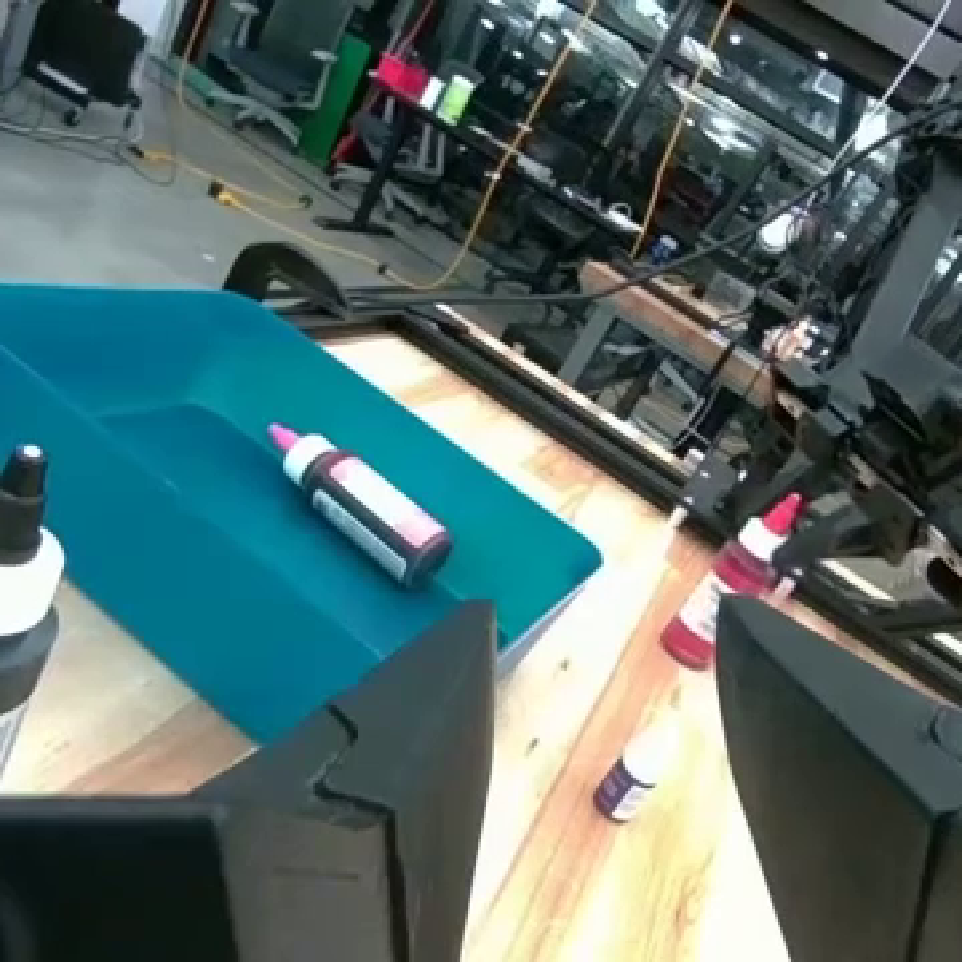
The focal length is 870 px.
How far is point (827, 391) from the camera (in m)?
0.53
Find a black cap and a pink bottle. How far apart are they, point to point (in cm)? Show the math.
Black cap: at (4, 530), depth ≈ 17.7 cm
Pink bottle: at (738, 562), depth ≈ 51.0 cm
Offset across the image ≈ 23.2 cm
Depth offset = 51.0 − 17.7 = 33.3 cm
Total distance = √(offset across the image² + depth offset²) = √(23.2² + 33.3²) = 40.6 cm
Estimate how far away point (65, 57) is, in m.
3.40
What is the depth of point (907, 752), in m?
0.07
